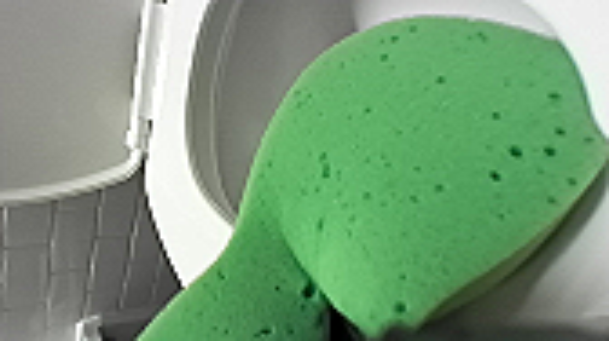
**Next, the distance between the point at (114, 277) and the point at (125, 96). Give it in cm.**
59.6 centimetres

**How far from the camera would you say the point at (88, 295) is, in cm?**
76.6 centimetres

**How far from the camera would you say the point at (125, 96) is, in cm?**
38.0 centimetres

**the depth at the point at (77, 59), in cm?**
37.2 centimetres

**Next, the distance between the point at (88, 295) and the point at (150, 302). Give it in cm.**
17.1 centimetres

